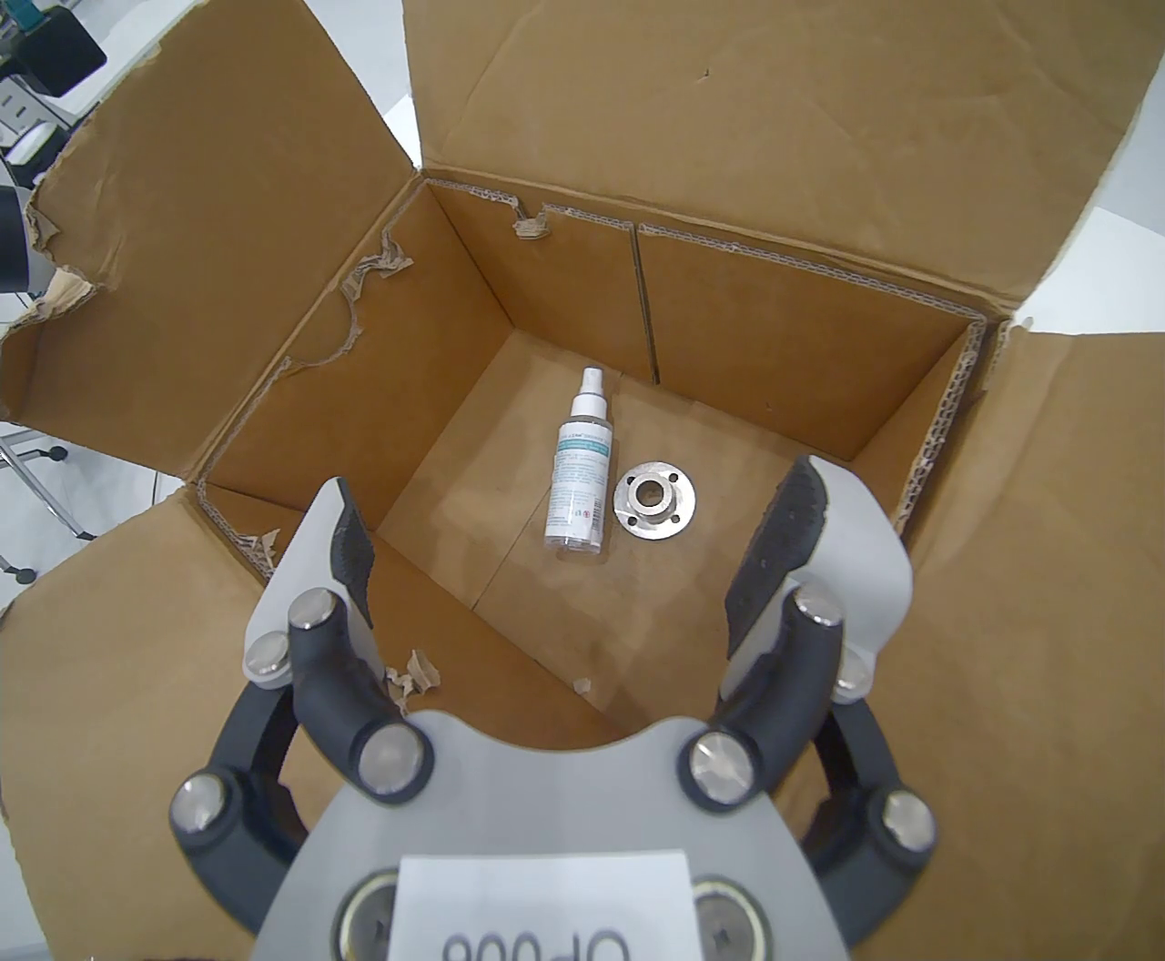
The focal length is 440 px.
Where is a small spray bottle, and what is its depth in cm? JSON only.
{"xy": [580, 479], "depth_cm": 29.7}
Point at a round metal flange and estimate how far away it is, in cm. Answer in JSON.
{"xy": [654, 497], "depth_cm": 31.3}
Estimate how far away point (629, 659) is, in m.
0.283
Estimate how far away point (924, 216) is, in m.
0.137
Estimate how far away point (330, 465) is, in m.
0.299
